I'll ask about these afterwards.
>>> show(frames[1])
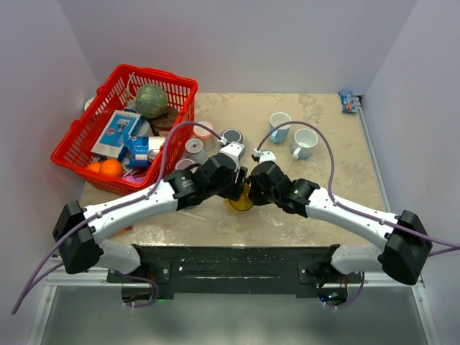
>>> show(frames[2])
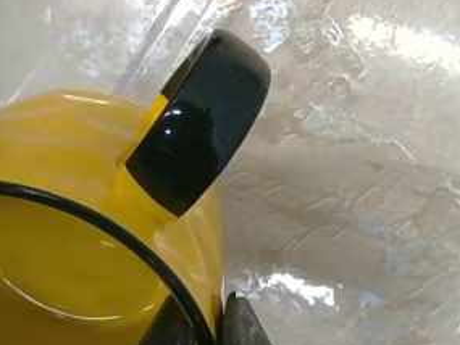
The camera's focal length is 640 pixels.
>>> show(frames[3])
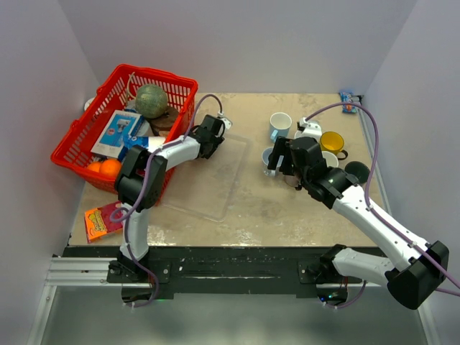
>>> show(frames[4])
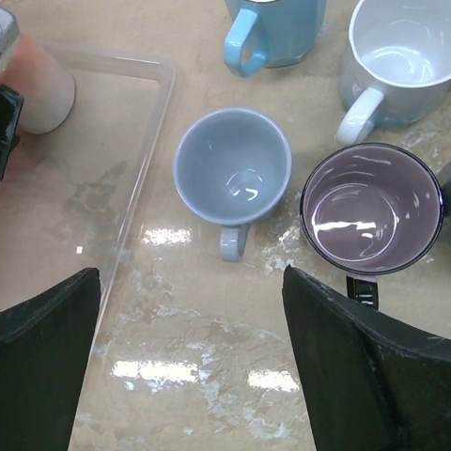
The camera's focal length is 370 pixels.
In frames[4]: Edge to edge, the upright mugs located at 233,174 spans 86mm.
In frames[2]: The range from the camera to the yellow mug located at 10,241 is 180mm.
